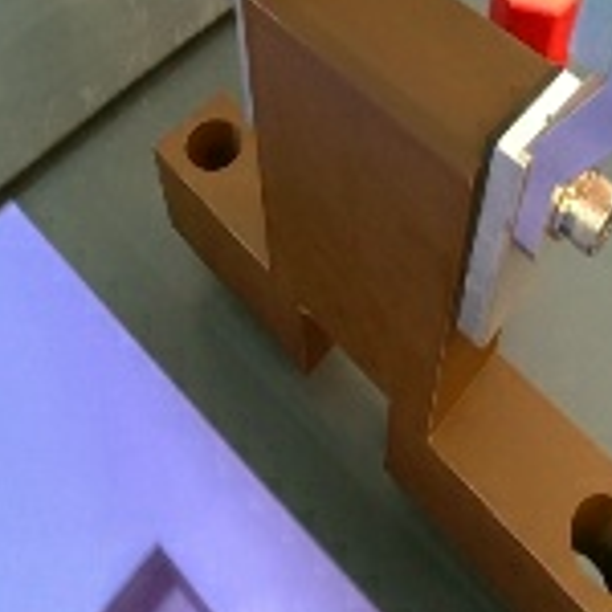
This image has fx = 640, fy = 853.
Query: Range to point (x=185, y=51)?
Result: approximately 32.3 centimeters
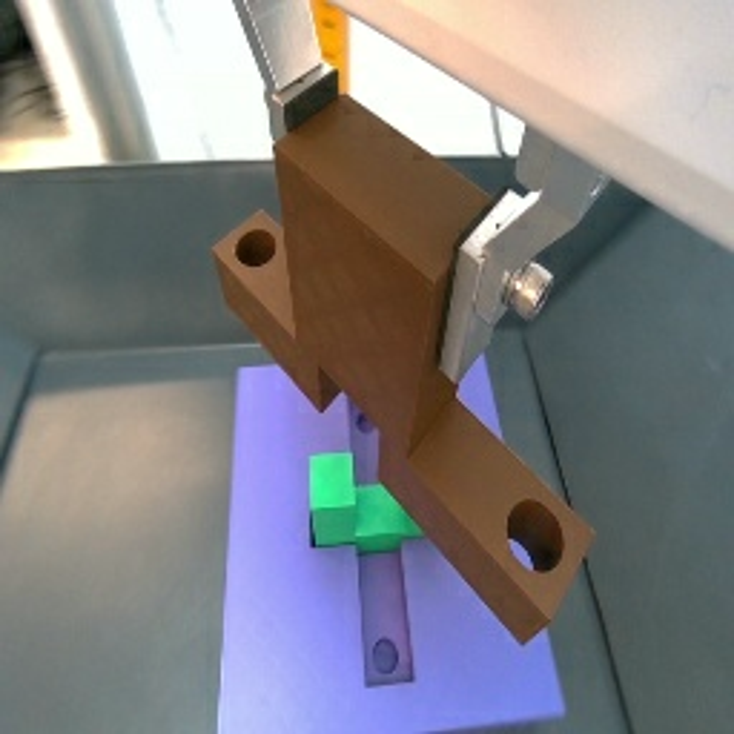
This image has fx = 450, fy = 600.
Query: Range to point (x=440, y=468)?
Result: approximately 16.4 centimeters
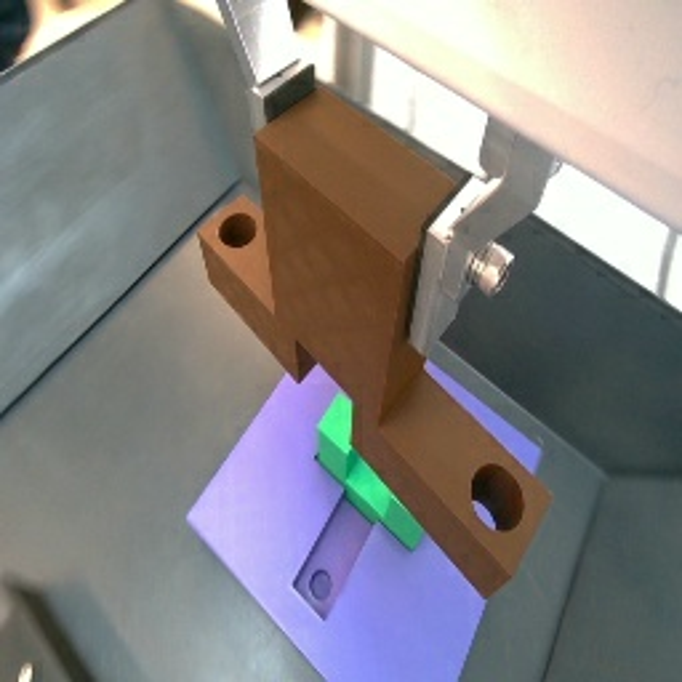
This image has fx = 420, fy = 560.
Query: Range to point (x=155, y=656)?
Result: approximately 35.7 centimeters
